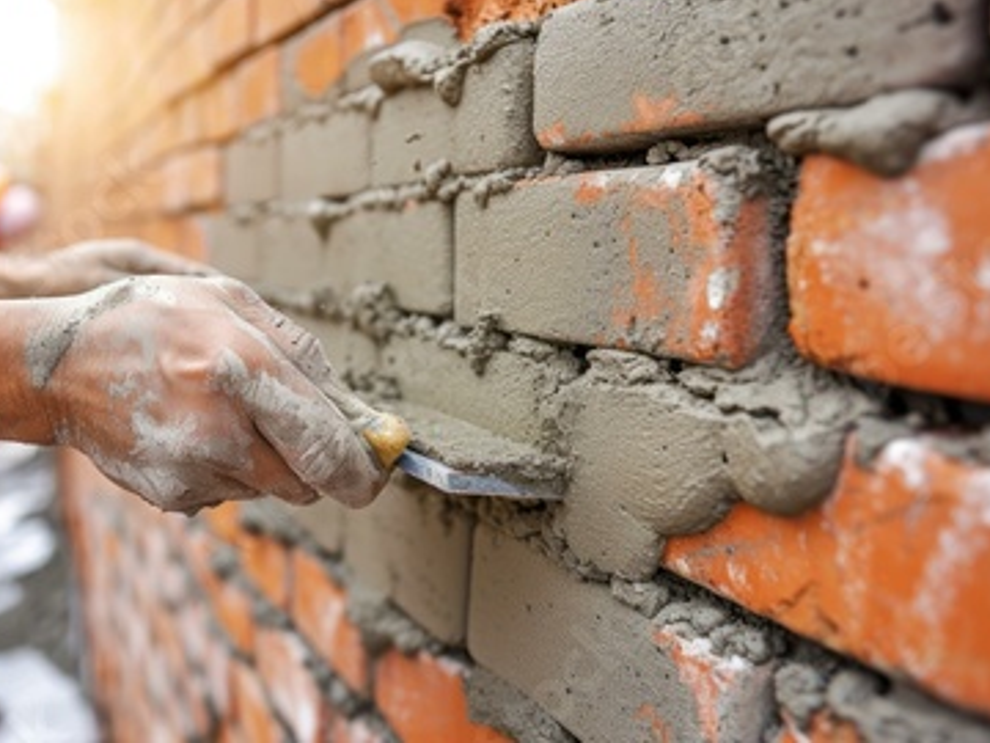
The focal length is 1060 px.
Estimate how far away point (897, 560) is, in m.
0.360
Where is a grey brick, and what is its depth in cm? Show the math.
Position in the image: (625, 262)
Edges: (457, 251), (776, 271)
Size in the image = sqrt((776 - 457)**2 + (271 - 251)**2) = 320 px
True size ~ 13.8 cm
Distance from the camera = focal length * true size / size in the image = 1060 * 13.8 / 320 = 45.7 cm
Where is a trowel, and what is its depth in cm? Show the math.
Position in the image: (435, 455)
Edges: (328, 394), (559, 496)
Size in the image = sqrt((559 - 328)**2 + (496 - 394)**2) = 253 px
True size ~ 12.2 cm
Distance from the camera = focal length * true size / size in the image = 1060 * 12.2 / 253 = 51.1 cm
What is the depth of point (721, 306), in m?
0.418
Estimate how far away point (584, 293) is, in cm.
48.8
